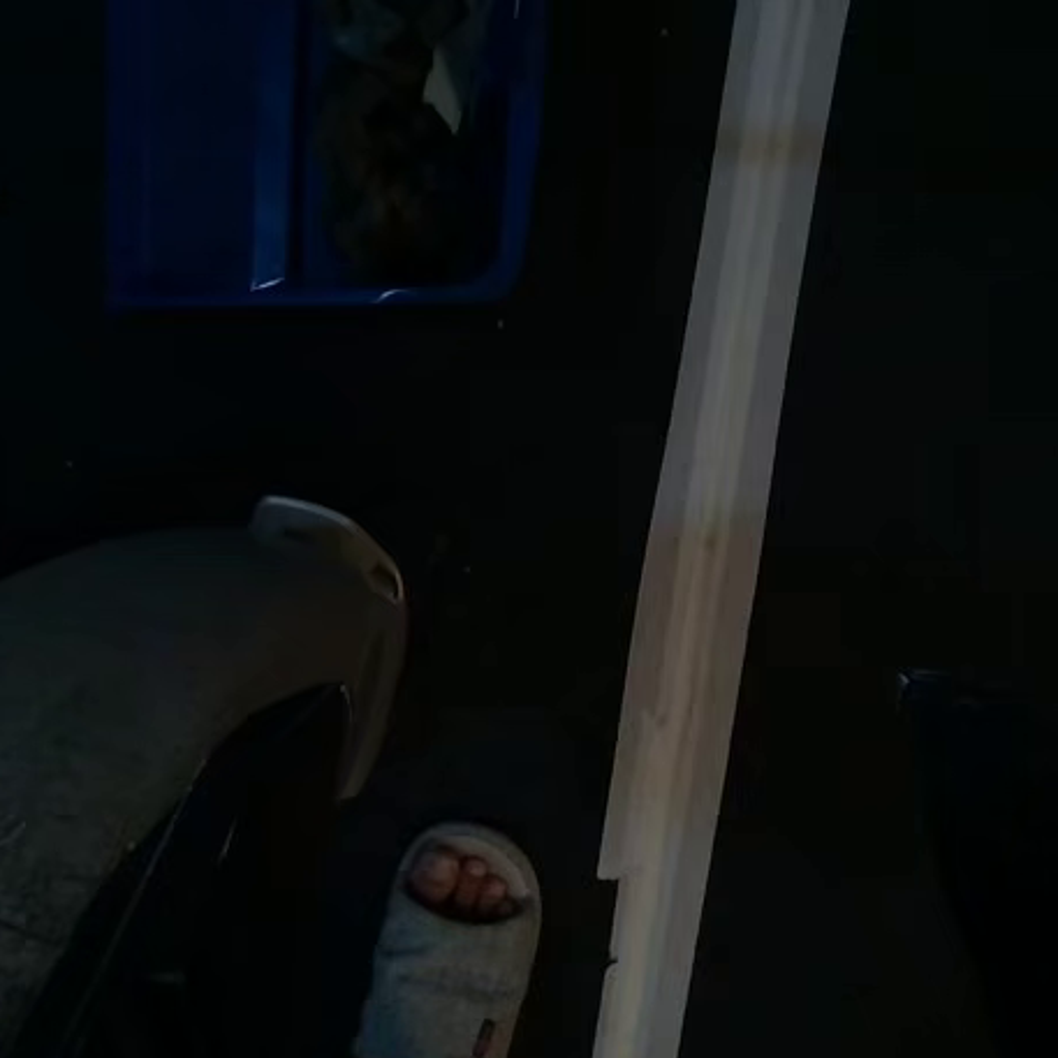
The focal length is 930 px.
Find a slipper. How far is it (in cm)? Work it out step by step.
Position in the image: (447, 989)
Endpoints: (380, 939), (528, 978)
Size in the image = √((528 - 380)² + (978 - 939)²) = 153 px
True size ≈ 9.7 cm
Depth = focal length · true size / size in the image = 930 · 9.7 / 153 = 59.0 cm
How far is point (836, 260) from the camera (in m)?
0.573
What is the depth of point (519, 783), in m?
0.586
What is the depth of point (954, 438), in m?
0.589
